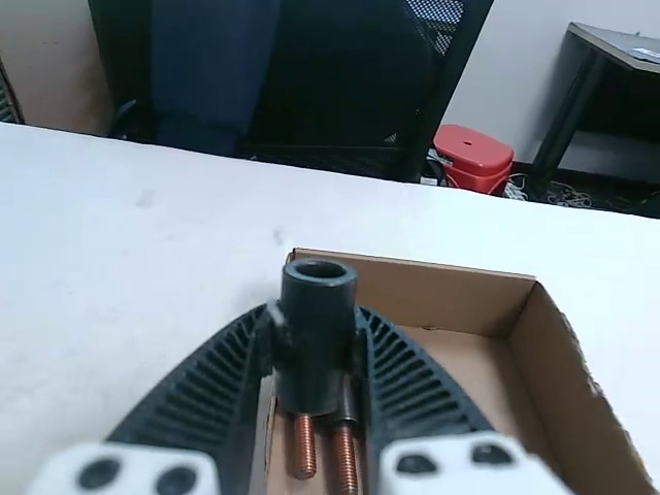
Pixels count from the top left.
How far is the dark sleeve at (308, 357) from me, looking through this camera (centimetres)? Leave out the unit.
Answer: 12.5
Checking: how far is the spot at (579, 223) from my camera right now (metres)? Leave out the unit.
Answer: 0.444
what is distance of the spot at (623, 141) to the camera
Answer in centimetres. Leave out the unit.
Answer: 173.7
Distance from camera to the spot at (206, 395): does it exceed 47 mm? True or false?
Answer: true
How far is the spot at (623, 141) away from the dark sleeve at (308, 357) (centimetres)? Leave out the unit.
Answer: 197.6
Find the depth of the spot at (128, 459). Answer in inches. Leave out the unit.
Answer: 2.9
